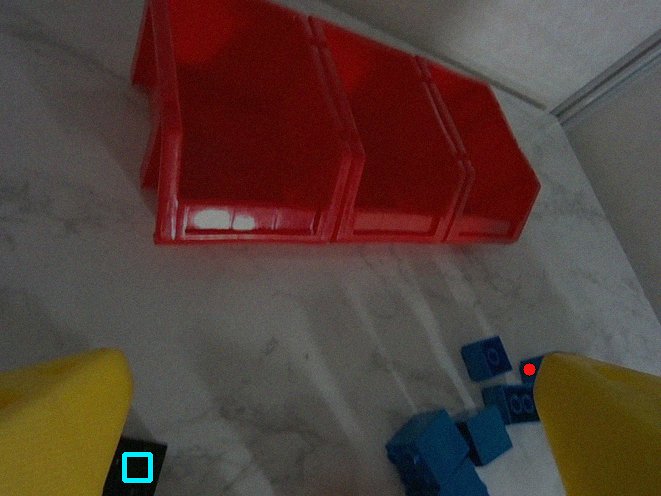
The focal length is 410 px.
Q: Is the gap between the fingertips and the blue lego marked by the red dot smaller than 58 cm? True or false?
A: true
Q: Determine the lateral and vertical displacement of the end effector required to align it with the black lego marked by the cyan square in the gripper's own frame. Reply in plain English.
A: 9.0 cm to the left and 10.6 cm down, then it's aligned.
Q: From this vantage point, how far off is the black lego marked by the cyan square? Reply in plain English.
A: The depth is 18.3 cm.
